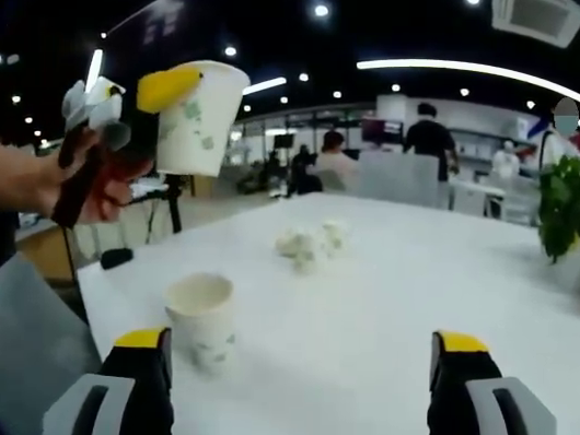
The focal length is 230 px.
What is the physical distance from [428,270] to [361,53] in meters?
4.082

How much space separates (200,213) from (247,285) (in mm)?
4316

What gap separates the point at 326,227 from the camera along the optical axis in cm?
44.6

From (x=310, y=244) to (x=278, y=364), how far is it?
21.5cm

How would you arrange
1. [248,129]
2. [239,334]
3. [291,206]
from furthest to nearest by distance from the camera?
[248,129] > [291,206] > [239,334]

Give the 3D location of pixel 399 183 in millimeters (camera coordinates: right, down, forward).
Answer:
(558, -182, 1084)

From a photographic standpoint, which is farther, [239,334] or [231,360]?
[239,334]

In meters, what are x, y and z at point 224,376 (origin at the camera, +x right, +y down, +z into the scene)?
(-0.072, 0.168, 0.198)

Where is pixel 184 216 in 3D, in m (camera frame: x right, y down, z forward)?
(-2.039, -0.031, 4.165)

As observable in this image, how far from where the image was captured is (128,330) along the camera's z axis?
0.810ft

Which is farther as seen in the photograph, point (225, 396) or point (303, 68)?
point (303, 68)

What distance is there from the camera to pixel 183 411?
0.145 metres

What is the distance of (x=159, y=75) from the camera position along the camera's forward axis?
121 millimetres

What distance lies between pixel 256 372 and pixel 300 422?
3.06 inches

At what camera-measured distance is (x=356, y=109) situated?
5108 mm

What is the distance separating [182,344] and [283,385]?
0.459 feet

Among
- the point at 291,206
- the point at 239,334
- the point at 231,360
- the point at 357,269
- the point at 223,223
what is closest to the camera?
the point at 231,360

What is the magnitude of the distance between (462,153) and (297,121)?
3984 mm

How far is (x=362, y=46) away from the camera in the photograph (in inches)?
111.97

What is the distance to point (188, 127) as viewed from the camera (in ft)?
0.464

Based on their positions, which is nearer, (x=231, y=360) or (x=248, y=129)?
(x=231, y=360)

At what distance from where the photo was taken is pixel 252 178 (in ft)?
18.947

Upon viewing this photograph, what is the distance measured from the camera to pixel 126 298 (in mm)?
321
